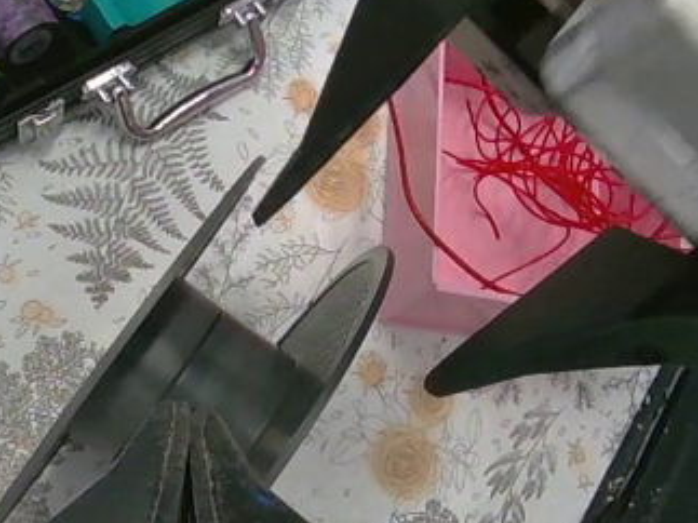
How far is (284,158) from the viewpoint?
514mm

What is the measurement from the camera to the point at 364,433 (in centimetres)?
48.1

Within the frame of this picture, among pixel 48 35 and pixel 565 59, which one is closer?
pixel 565 59

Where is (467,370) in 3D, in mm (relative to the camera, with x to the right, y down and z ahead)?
(36, 34, 272)

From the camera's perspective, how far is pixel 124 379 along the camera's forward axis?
30.9cm

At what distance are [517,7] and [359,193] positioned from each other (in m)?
0.300

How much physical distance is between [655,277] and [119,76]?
1.043 ft

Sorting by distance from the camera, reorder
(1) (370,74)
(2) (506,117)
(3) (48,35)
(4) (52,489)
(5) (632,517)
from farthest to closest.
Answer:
1. (2) (506,117)
2. (5) (632,517)
3. (3) (48,35)
4. (4) (52,489)
5. (1) (370,74)

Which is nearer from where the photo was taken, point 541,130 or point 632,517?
point 632,517

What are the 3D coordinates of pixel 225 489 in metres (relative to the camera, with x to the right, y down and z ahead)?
(-0.015, 0.028, 0.100)

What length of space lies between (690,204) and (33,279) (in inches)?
14.40

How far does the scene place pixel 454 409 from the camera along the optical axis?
19.89 inches

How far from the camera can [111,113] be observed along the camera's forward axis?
0.482 metres

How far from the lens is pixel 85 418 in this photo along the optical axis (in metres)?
0.314

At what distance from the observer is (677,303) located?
217 millimetres

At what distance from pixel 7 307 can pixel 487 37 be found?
304 mm

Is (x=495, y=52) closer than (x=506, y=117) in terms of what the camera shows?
Yes

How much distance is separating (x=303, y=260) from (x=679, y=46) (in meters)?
0.379

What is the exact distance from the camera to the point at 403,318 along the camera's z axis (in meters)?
0.495

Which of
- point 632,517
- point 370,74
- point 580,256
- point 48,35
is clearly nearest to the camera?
point 370,74

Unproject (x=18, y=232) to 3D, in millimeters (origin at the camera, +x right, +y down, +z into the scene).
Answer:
(-179, -17, 442)

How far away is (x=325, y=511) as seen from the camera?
18.07 inches

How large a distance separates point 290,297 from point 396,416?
0.297ft
